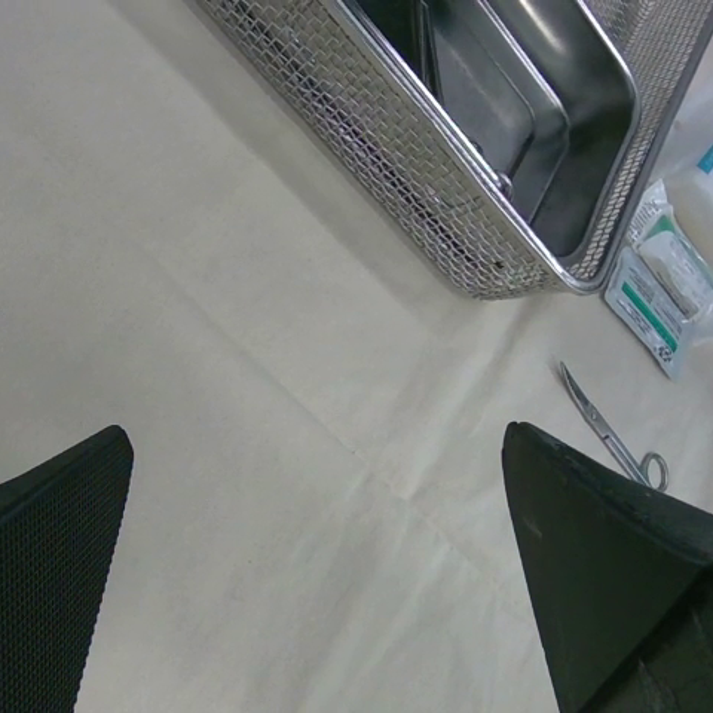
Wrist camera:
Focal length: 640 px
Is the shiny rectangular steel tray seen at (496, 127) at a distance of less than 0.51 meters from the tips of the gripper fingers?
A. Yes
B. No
A
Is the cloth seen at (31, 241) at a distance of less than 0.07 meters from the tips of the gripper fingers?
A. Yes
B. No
B
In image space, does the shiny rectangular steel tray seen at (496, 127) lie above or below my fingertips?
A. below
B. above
B
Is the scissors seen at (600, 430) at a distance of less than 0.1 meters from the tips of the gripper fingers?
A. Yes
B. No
B
